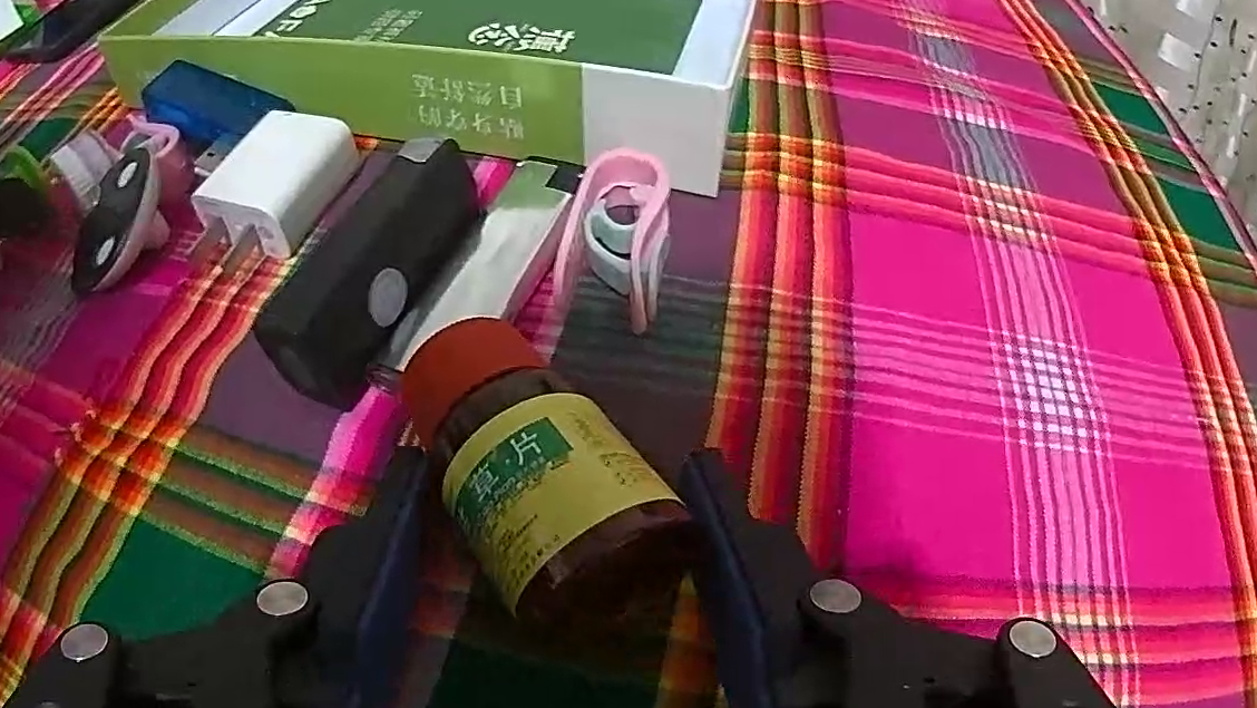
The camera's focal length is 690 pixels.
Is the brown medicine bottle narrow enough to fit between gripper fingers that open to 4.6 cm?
Yep.
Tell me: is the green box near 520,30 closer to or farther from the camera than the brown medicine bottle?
Farther.
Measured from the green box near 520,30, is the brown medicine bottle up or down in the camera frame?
Down.
